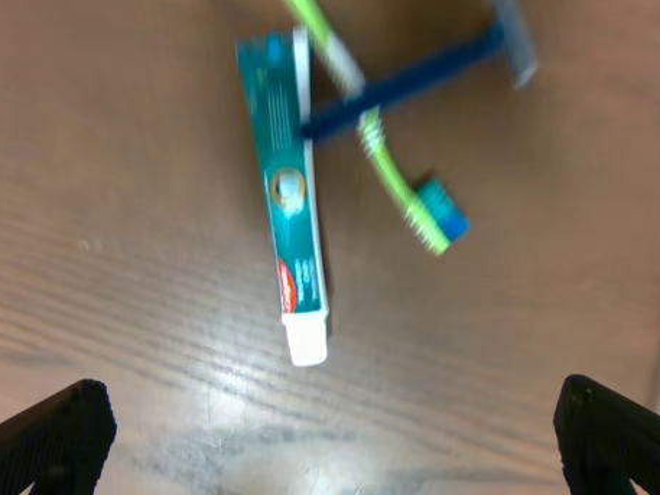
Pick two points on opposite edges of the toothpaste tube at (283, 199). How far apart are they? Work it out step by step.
Actual size: about 15.4 cm
Endpoints: (271, 35), (296, 363)
Apparent size = sqrt((296 - 271)^2 + (363 - 35)^2) = 329 px
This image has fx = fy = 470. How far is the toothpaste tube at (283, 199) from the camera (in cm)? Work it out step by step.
Depth = focal length * actual size / apparent size = 470 * 15.4 / 329 = 22.0 cm
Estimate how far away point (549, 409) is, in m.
0.233
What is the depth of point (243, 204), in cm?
22.4
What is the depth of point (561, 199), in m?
0.226
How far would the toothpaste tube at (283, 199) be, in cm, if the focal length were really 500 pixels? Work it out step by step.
Depth = focal length * actual size / apparent size = 500 * 15.4 / 329 = 23.4 cm
